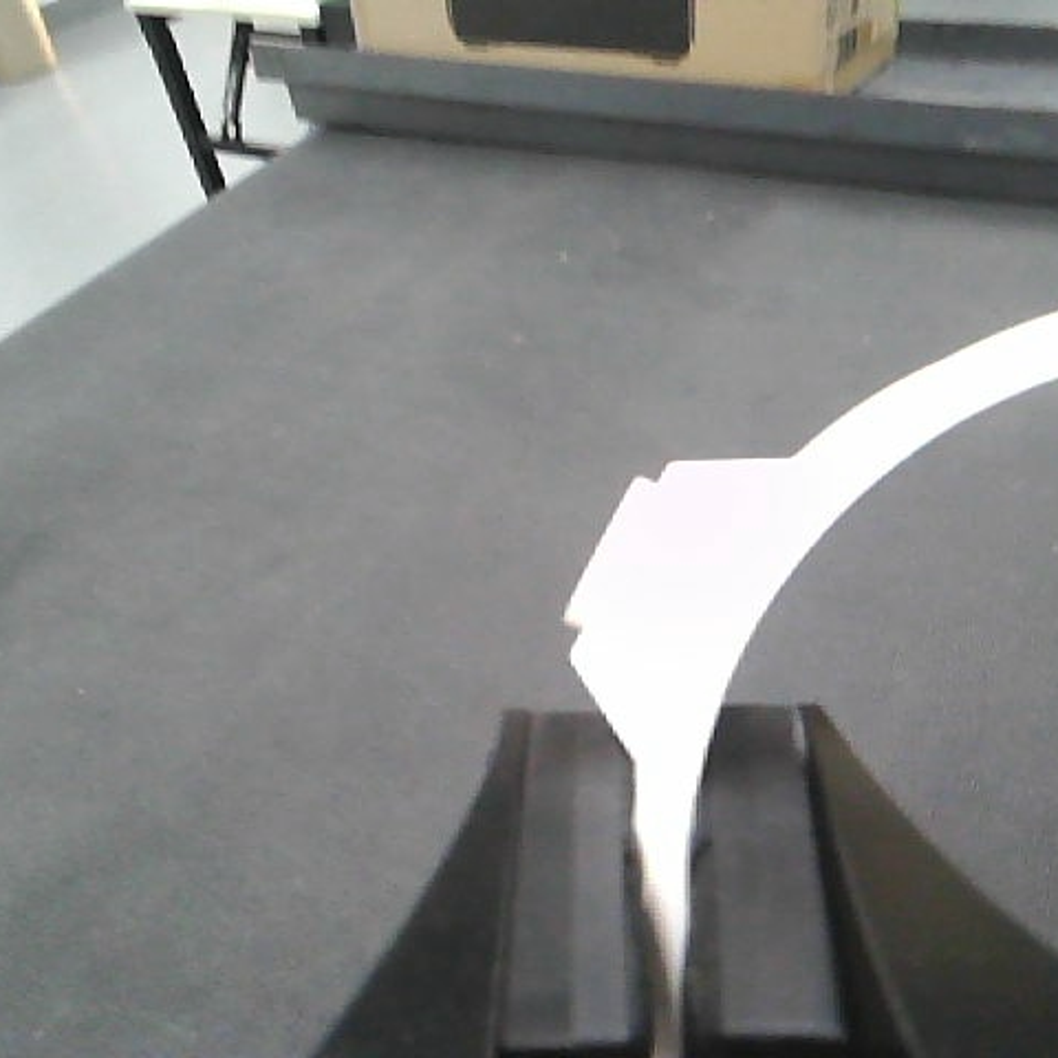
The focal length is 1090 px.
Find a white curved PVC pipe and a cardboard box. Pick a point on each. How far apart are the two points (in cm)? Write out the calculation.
White curved PVC pipe: at (702, 541), depth ≈ 12.4 cm
Cardboard box: at (810, 45), depth ≈ 91.4 cm
Gap across the image ≈ 39.6 cm
Depth gap = 91.4 - 12.4 = 79.0 cm
Total distance = sqrt(gap across the image^2 + depth gap^2) = sqrt(39.6^2 + 79.0^2) = 88.4 cm
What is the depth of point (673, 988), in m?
0.087
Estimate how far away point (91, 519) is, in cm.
68.9
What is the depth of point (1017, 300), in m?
0.801
